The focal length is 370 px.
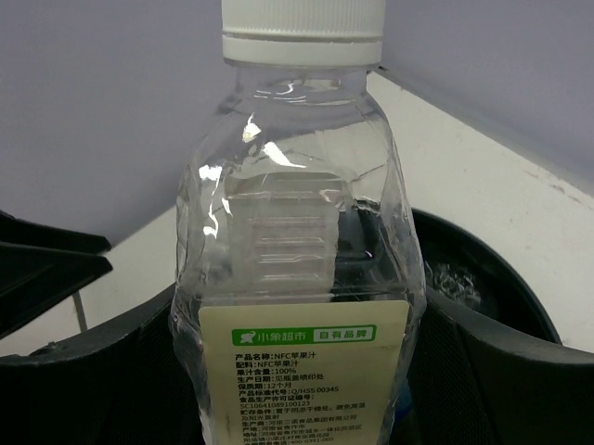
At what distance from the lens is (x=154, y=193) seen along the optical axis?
708mm

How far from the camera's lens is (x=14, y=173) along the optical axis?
555 mm

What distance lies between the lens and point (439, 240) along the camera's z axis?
0.238 m

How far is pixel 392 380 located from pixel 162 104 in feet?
2.060

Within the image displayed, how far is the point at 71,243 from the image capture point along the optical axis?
33.9 cm

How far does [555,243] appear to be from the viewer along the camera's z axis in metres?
0.454

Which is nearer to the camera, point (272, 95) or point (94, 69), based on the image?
point (272, 95)

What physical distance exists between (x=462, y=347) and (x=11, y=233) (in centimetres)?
37.4

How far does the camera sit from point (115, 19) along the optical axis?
503 millimetres

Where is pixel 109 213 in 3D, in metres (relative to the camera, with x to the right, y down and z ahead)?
(-0.366, -0.028, 0.682)

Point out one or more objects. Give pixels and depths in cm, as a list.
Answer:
- bottle (297, 233): 9.8 cm

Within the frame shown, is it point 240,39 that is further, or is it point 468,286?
point 468,286

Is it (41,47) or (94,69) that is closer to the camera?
(41,47)

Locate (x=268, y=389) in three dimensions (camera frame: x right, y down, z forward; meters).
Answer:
(-0.009, 0.041, 0.092)

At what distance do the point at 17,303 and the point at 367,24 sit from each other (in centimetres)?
27.2

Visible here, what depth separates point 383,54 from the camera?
73.6 centimetres

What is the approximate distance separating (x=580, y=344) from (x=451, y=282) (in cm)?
26.9

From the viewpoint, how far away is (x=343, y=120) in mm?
103
